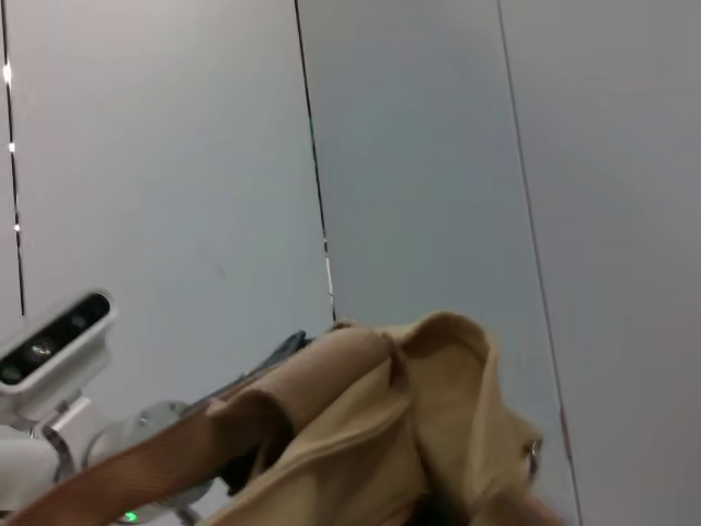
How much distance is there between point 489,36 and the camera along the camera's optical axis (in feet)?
2.332

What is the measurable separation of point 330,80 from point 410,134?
0.207m

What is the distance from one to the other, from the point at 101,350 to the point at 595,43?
497 mm

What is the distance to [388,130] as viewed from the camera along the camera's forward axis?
861 millimetres

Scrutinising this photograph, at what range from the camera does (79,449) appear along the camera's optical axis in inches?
13.18

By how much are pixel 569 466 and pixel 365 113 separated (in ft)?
1.688

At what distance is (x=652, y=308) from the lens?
0.568m

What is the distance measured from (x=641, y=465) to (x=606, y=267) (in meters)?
0.173

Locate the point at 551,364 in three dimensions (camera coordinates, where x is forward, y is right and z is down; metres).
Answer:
(0.656, 0.190, 0.098)

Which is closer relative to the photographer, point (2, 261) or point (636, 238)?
point (636, 238)

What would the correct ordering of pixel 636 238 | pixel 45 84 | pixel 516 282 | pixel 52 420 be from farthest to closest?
pixel 45 84, pixel 516 282, pixel 636 238, pixel 52 420

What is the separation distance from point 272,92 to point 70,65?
27.2cm

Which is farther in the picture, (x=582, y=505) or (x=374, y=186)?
(x=374, y=186)

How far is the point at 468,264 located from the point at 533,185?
12.4cm

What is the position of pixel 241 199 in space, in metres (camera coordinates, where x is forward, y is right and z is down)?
(0.932, -0.164, -0.091)

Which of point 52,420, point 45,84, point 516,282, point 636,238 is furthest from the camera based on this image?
point 45,84

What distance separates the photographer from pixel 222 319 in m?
0.895

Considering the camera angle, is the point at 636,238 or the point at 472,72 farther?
the point at 472,72

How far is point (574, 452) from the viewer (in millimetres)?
631

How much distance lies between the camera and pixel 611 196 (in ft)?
1.958

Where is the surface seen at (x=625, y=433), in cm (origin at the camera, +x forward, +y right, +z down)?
(58.8, 23.5, 14.8)

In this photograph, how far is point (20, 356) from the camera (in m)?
0.314

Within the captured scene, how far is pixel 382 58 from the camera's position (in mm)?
863
